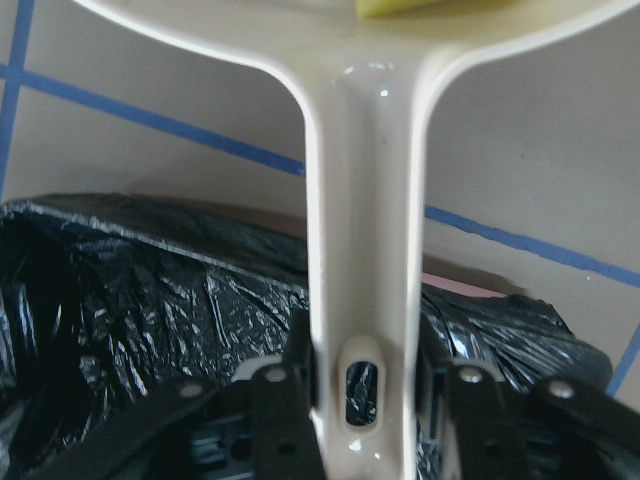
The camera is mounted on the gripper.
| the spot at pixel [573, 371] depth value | 0.281m |
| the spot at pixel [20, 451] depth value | 0.284m |
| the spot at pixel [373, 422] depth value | 0.150m |
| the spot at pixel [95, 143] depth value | 0.308m |
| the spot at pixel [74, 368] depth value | 0.301m |
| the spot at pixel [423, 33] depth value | 0.131m |
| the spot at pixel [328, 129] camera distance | 0.131m |
